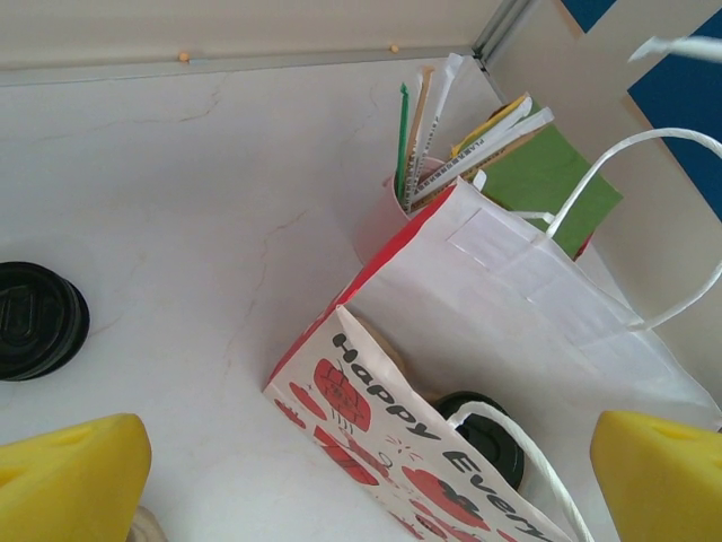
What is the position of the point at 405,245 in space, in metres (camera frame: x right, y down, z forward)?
(0.022, -0.012, 0.221)

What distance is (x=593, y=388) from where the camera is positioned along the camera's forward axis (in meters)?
0.309

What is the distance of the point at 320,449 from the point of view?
41.5 centimetres

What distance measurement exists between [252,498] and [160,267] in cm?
23.0

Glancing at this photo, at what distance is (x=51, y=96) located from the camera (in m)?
0.464

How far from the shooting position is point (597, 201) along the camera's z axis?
24.32 inches

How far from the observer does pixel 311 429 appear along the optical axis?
38.3cm

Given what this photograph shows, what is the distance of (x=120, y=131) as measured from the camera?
476 millimetres

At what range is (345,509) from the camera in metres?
0.401

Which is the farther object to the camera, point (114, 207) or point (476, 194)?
point (114, 207)

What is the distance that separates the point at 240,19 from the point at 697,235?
68.1 cm

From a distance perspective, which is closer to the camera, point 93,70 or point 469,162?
point 469,162

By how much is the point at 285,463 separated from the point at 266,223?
24.8 cm

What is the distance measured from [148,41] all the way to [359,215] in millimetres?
326

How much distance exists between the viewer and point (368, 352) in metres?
0.195

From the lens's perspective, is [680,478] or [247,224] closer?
[680,478]

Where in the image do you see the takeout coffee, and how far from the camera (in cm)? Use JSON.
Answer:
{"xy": [487, 438], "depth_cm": 34.0}

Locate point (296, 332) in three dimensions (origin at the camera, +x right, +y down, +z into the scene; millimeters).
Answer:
(-67, 64, 454)
